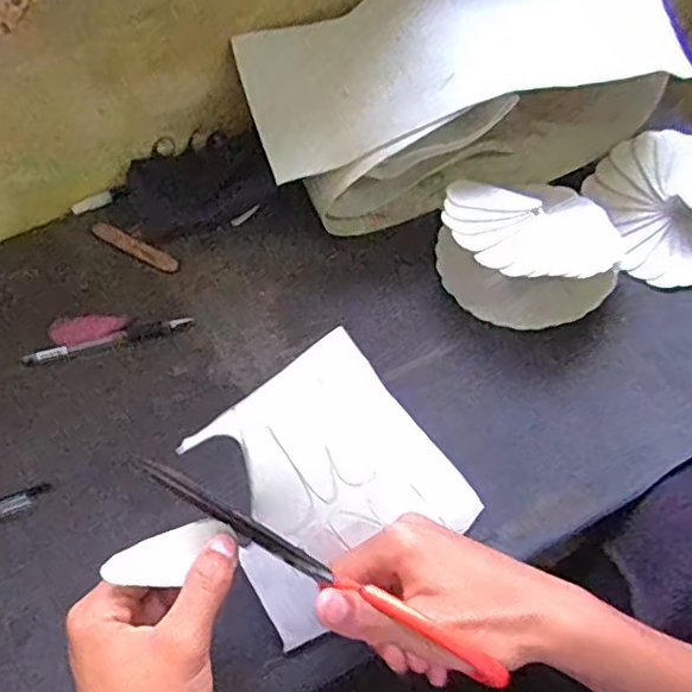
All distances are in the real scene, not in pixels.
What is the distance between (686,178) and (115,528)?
541 mm

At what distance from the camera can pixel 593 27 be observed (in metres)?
0.588

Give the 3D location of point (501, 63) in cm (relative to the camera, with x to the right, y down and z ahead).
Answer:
(11.3, -21.2, 56.8)

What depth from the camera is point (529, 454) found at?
1.603ft

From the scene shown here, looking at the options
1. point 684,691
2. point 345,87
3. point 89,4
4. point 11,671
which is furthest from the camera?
point 345,87

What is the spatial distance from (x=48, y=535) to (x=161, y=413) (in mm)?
119

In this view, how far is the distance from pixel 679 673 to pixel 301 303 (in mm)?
357

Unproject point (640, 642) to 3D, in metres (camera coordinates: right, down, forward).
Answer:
(0.141, 0.147, 0.329)

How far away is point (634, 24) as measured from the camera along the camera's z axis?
60.0cm

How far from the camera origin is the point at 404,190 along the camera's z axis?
62.0 cm

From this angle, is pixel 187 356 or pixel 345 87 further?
pixel 345 87

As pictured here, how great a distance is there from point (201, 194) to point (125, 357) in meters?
0.183

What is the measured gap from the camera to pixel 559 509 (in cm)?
46.6

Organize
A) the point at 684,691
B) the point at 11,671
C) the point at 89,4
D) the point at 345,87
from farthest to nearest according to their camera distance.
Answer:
1. the point at 345,87
2. the point at 89,4
3. the point at 11,671
4. the point at 684,691

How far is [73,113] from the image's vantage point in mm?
539

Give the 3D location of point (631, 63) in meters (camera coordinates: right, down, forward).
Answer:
(0.213, -0.211, 0.582)

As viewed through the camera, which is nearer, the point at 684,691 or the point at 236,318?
the point at 684,691

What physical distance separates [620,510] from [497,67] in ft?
1.139

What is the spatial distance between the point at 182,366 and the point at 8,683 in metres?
0.251

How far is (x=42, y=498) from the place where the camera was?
433 mm

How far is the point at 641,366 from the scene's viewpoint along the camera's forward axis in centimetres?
54.3

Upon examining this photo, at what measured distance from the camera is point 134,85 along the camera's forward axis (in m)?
0.554
